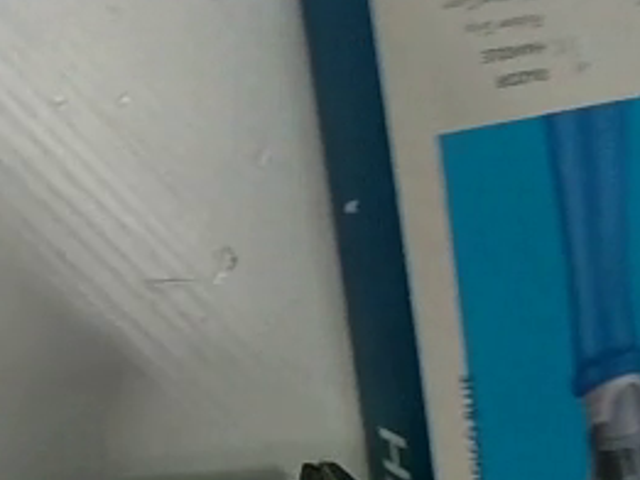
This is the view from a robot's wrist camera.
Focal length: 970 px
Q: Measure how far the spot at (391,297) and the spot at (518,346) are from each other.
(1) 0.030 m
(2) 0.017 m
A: 1
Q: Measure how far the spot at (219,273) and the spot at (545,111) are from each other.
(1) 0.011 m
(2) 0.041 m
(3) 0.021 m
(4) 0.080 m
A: 4
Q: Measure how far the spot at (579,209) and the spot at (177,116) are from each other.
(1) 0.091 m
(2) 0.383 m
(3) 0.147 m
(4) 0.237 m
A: 1
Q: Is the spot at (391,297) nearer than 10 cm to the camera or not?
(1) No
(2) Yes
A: 1
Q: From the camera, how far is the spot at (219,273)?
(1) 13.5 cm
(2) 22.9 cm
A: 2
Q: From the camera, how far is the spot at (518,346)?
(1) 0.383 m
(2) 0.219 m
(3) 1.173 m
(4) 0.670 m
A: 2
